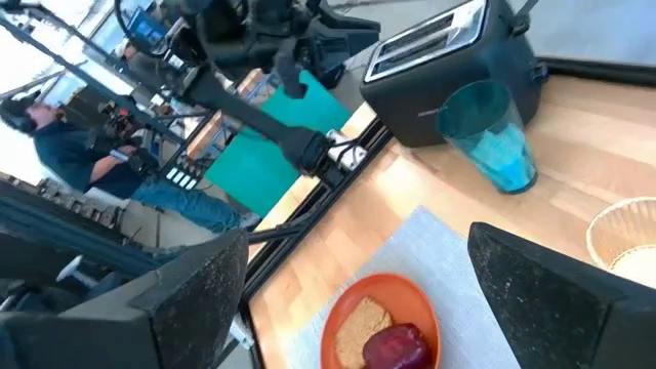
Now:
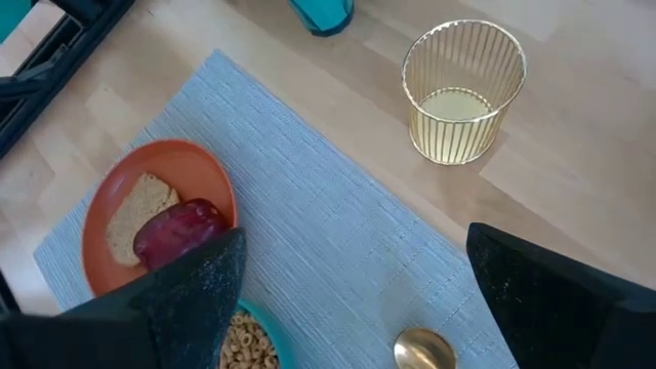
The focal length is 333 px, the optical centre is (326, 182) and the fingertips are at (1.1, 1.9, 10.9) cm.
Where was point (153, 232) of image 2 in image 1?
[376, 345]
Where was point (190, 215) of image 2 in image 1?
[403, 336]
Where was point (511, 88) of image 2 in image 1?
out of view
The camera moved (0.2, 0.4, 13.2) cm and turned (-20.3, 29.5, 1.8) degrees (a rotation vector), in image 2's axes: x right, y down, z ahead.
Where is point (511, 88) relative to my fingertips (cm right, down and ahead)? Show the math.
Match in image 1: out of view, so can't triangulate
Depth by eye ≈ 23.3 cm
Right of the camera ≈ 13.1 cm
Down from the camera ≈ -6.7 cm
From the fingertips = (right, down, depth) − fingertips = (13.1, -6.7, 23.3) − (1.1, 1.9, 10.9) = (12.0, -8.6, 12.4) cm
Is that point where the fingertips would close? no
